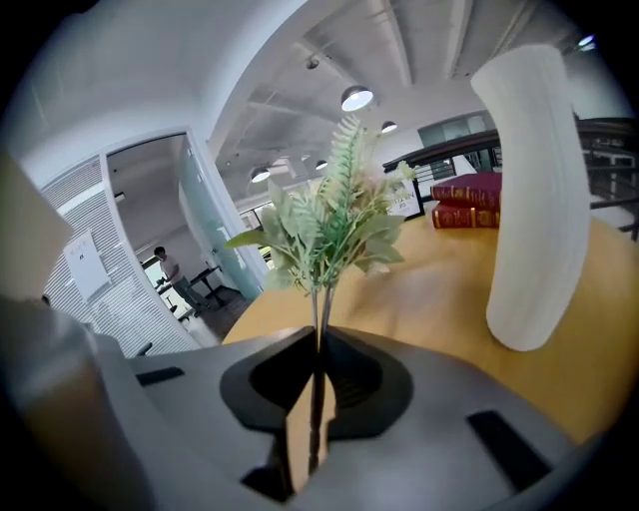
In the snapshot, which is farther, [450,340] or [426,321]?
[426,321]

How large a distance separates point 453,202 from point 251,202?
504.4 centimetres

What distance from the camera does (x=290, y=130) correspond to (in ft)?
11.655

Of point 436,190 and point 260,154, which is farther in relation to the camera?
point 260,154

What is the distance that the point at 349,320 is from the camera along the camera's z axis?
22.6 centimetres

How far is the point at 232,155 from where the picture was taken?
10.932 ft

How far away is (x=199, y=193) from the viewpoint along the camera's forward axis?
137.1 centimetres

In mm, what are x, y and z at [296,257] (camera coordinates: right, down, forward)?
(-20, 3, 119)

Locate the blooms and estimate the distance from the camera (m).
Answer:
(328, 225), 0.112 m

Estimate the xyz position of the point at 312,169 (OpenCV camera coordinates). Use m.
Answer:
(-0.305, -3.100, 5.038)

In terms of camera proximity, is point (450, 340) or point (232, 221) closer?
point (450, 340)

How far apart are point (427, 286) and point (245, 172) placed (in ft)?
17.270

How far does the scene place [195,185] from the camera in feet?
4.373

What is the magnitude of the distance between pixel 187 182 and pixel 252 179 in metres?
2.233

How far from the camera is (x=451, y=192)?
0.976 ft

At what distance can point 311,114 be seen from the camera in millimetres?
3187

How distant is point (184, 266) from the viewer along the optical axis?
2.719 m

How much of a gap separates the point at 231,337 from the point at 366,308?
1.059 feet
